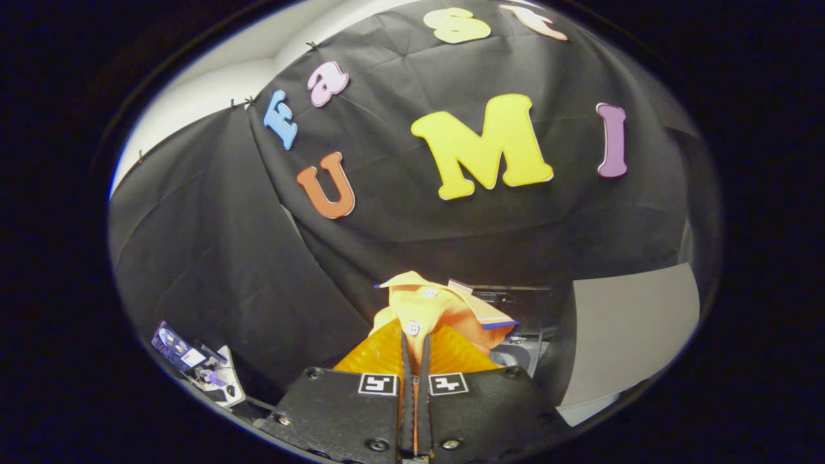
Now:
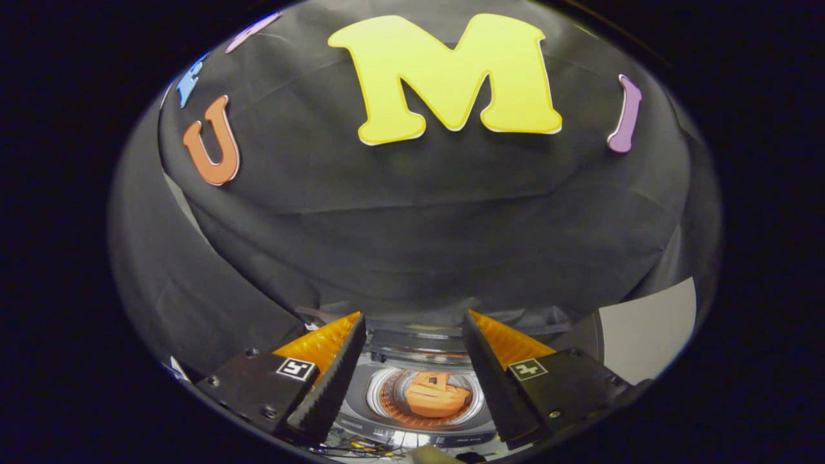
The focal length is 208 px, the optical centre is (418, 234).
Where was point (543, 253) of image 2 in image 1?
[566, 264]
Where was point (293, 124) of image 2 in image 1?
[394, 184]
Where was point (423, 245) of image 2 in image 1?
[481, 261]
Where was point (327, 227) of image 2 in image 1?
[417, 251]
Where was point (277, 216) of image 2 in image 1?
[378, 243]
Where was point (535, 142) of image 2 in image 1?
[541, 186]
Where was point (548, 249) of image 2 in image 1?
[570, 260]
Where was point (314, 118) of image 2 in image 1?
[408, 182]
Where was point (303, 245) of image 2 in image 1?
[396, 264]
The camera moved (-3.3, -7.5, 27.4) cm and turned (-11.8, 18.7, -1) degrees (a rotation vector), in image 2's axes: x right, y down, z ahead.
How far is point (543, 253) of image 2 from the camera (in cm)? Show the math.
In image 1: (566, 264)
Lens distortion: too large to triangulate
Depth: about 52.2 cm
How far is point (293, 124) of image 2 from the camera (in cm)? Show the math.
In image 1: (394, 184)
Lens distortion: too large to triangulate
Depth: about 31.3 cm
